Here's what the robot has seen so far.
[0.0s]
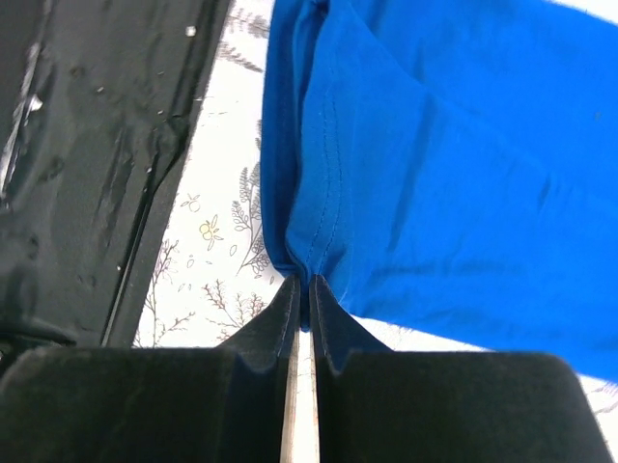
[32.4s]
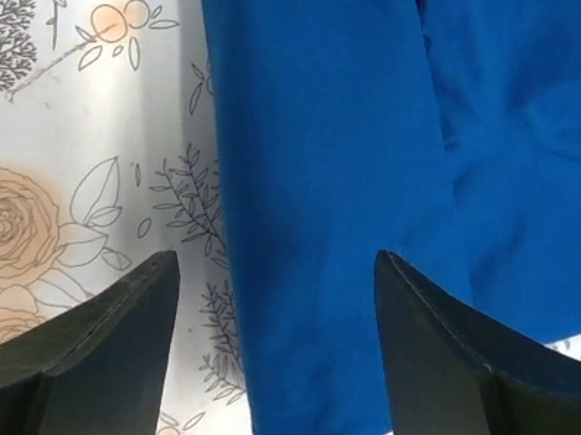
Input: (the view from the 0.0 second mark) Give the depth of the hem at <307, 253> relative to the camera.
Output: About 15.7 cm
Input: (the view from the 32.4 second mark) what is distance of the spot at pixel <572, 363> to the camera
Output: About 8.0 cm
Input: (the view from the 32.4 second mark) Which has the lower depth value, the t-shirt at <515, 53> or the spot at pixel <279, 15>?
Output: The spot at pixel <279, 15>
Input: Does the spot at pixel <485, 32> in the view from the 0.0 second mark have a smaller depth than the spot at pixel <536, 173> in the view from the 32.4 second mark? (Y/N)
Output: Y
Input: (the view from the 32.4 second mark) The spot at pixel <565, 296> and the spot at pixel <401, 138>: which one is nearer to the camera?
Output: The spot at pixel <401, 138>
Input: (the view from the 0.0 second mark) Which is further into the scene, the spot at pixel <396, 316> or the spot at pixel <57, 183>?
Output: The spot at pixel <396, 316>
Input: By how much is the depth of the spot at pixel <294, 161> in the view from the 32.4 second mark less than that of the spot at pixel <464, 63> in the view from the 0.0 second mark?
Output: 3.0 cm
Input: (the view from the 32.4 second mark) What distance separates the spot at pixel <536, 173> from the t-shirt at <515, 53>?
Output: About 5.0 cm
